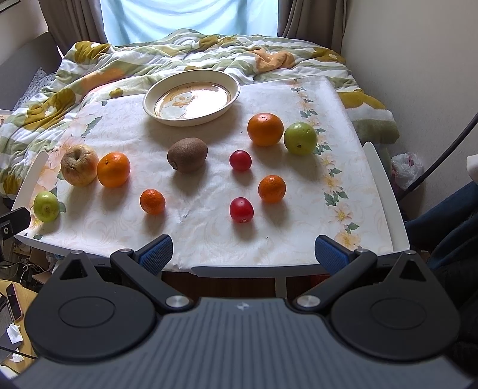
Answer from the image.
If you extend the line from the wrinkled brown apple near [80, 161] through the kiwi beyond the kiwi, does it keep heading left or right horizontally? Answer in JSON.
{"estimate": "right"}
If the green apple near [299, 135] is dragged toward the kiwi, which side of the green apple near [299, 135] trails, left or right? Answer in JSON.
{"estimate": "right"}
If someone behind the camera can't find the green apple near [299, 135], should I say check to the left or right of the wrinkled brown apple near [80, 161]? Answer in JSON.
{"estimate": "right"}
